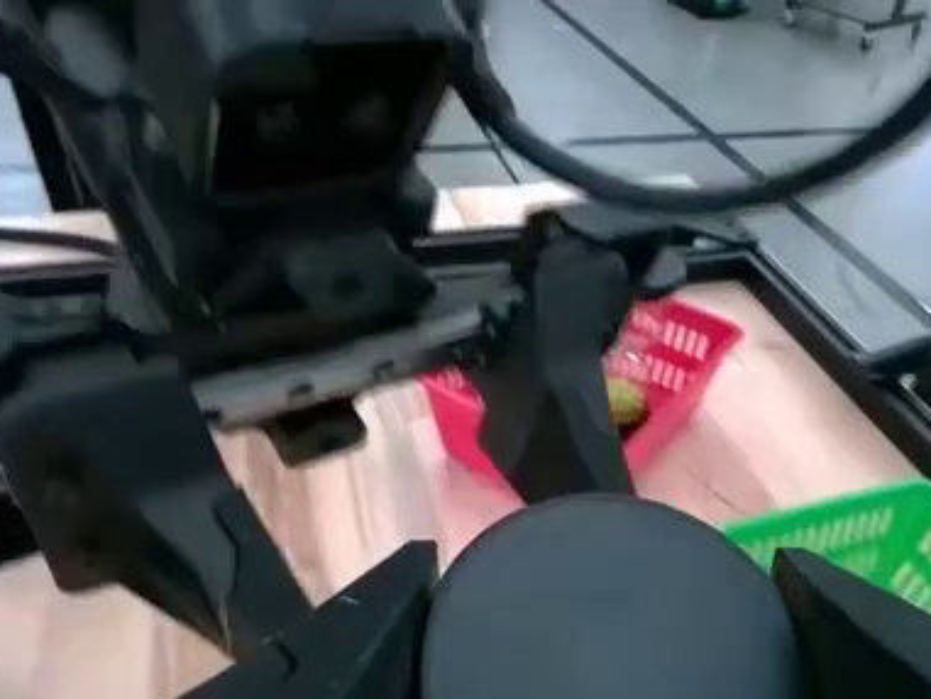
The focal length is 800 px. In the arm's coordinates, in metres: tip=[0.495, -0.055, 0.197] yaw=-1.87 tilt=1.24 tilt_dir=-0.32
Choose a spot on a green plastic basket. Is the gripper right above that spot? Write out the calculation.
Green plastic basket: pixel (890, 534)
Going straight down, the gripper lands at: (609, 578)
Error right in the image ~ 0.164 m
Error up in the image ~ 0.179 m
Image right, in the arm's axes = (cos(yaw), sin(yaw)) = (cos(-1.87), sin(-1.87)) = (-0.295, -0.956)
Image up, in the arm's axes = (-sin(yaw), cos(yaw)) = (0.956, -0.295)
Move = error right * image right + error up * image up = 0.164 * (-0.295, -0.956) + 0.179 * (0.956, -0.295) = (0.123, -0.210) m
New position = tip + move = (0.495, -0.055) + (0.123, -0.210) = (0.618, -0.265) m
Length of the move = sqrt(0.123**2 + (-0.210)**2) = 0.243 m
Lined up (within 0.02 m)? 0.243 >= 0.02, so no
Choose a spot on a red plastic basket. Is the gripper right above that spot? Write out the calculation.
Red plastic basket: pixel (673, 340)
Going straight down, the gripper lands at: (609, 578)
Error right in the image ~ 0.082 m
Error up in the image ~ 0.319 m
Image right, in the arm's axes = (cos(yaw), sin(yaw)) = (cos(-1.87), sin(-1.87)) = (-0.295, -0.956)
Image up, in the arm's axes = (-sin(yaw), cos(yaw)) = (0.956, -0.295)
Move = error right * image right + error up * image up = 0.082 * (-0.295, -0.956) + 0.319 * (0.956, -0.295) = (0.281, -0.172) m
New position = tip + move = (0.495, -0.055) + (0.281, -0.172) = (0.776, -0.227) m
Length of the move = sqrt(0.281**2 + (-0.172)**2) = 0.329 m
Lined up (within 0.02 m)? 0.329 >= 0.02, so no
